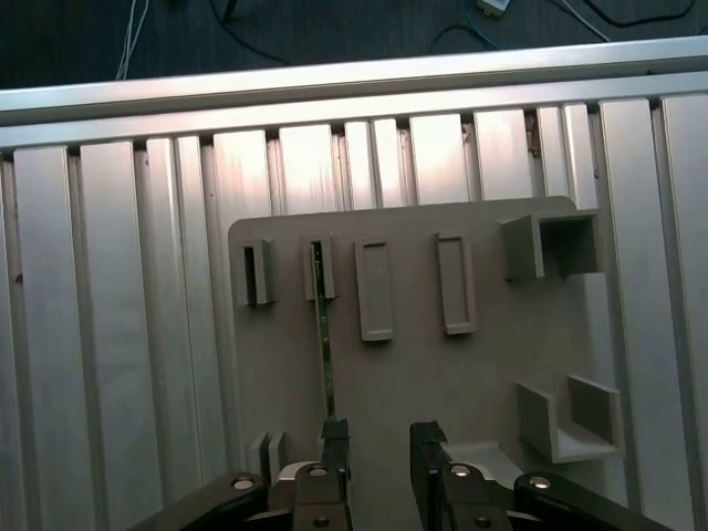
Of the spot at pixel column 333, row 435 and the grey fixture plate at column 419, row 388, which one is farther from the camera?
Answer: The grey fixture plate at column 419, row 388
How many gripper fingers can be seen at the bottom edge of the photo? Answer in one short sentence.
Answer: There are two gripper fingers.
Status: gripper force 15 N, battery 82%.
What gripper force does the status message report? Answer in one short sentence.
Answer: The reported gripper force is 15 N.
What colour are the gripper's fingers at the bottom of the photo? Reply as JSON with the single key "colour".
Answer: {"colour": "black"}
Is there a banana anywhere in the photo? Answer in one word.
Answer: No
